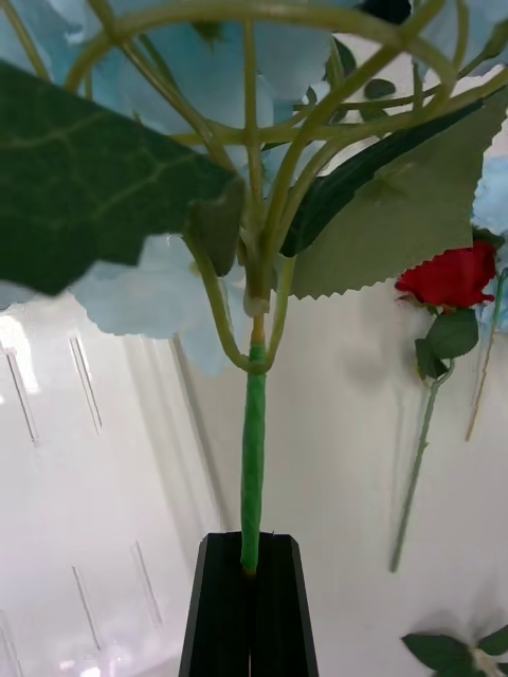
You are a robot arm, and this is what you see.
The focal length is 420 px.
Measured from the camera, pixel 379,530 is 42 centimeters away.
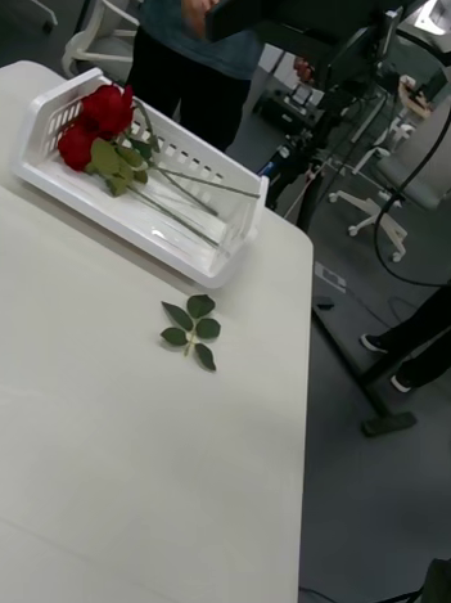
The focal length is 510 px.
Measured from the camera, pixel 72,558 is 41 centimeters away.
